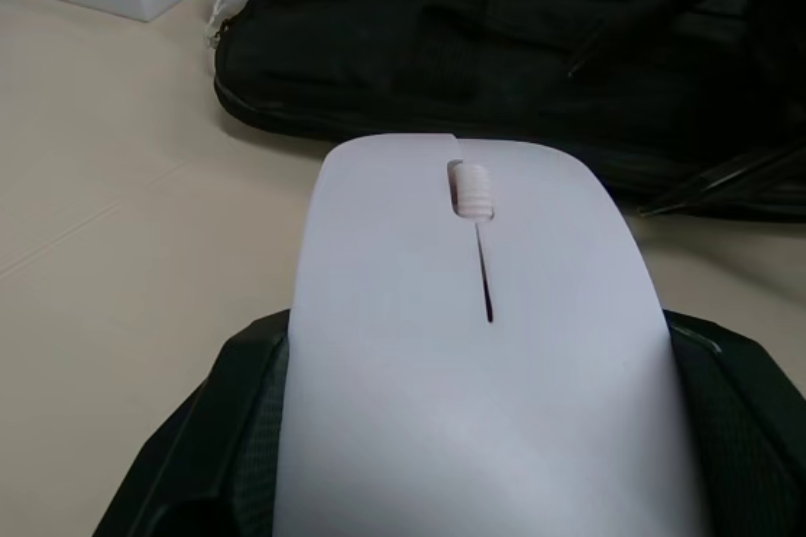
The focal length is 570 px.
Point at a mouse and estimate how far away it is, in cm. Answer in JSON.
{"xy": [488, 458], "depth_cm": 6.5}
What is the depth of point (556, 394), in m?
0.07
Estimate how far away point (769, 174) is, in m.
0.20
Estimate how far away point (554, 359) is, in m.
0.07
